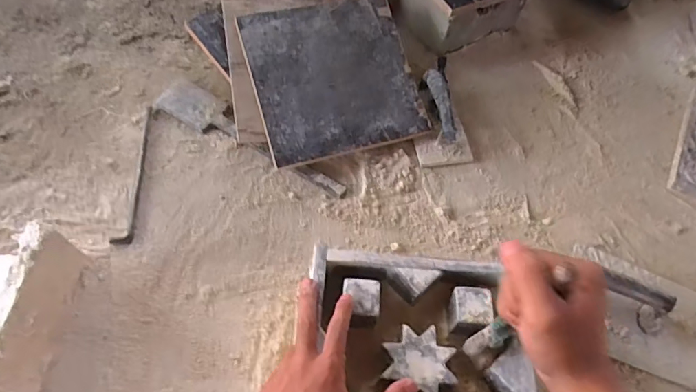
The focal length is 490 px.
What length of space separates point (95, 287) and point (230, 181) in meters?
0.221

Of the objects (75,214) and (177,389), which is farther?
(75,214)

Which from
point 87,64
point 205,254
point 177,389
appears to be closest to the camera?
point 177,389

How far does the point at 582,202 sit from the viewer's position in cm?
73.6

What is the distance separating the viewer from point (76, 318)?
60.8 cm

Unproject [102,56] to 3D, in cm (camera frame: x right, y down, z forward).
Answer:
(-40.9, -23.3, 82.3)

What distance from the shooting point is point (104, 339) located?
592 millimetres

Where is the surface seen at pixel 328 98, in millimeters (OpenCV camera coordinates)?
(-30, -147, 740)

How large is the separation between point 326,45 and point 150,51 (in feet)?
1.000

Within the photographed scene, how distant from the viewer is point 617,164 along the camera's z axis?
30.71 inches

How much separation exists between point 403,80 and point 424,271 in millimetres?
365

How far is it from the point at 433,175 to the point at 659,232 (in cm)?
34.7

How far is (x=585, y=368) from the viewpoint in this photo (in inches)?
12.39

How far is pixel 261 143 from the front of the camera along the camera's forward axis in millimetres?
734

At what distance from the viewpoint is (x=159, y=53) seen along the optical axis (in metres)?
0.828

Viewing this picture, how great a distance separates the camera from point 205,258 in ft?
2.153

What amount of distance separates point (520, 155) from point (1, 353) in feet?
2.369

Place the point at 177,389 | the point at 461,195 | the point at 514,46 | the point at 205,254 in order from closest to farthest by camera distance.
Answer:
the point at 177,389
the point at 205,254
the point at 461,195
the point at 514,46

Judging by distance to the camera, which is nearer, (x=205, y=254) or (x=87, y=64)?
(x=205, y=254)

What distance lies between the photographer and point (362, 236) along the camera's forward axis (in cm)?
69.1

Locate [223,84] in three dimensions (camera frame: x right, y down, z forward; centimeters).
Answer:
(-20.3, -18.2, 80.2)

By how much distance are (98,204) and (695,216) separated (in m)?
0.882

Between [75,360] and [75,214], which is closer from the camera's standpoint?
[75,360]
